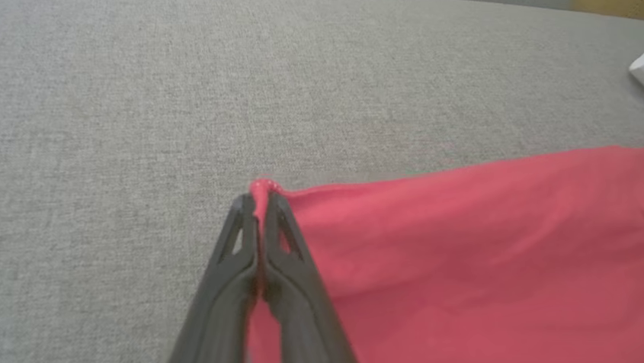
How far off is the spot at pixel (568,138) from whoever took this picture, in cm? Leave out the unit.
22.2

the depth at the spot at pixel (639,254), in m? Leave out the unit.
0.173

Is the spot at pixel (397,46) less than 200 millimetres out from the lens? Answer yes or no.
no

